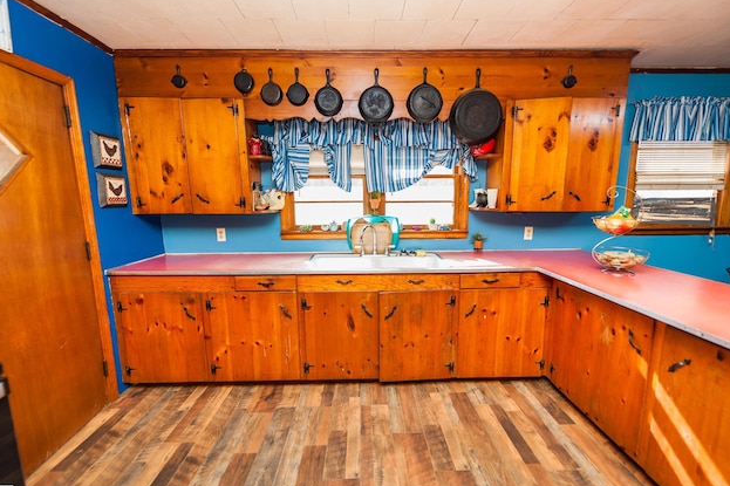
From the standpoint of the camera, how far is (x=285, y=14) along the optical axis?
1814mm

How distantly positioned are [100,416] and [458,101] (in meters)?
3.19

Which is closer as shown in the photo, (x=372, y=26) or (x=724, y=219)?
(x=372, y=26)

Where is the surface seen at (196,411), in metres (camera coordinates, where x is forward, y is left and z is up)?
(2.04, 1.09, -1.09)

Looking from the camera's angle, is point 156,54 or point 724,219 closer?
point 156,54

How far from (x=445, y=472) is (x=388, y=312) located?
938 mm

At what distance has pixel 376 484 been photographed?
59.0 inches

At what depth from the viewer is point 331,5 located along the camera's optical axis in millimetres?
1730

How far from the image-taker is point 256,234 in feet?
9.02

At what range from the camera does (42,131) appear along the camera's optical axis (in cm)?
170

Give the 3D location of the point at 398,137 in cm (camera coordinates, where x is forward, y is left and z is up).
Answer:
(256, -27, 85)

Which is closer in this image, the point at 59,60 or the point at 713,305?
the point at 713,305

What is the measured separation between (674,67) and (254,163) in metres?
3.45

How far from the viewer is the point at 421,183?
277 centimetres

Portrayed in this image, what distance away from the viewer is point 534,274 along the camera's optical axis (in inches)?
86.3

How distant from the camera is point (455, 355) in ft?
7.40

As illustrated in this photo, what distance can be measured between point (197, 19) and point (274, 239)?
158 cm

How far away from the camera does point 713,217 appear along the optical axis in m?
2.72

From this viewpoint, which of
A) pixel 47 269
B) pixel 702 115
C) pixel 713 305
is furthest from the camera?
pixel 702 115

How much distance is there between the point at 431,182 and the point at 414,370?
1.55 metres

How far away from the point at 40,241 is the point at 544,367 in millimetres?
3193

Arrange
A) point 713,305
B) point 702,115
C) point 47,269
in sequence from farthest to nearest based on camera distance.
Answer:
point 702,115
point 47,269
point 713,305

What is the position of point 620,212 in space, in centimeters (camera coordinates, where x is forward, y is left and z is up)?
(203, -164, 19)
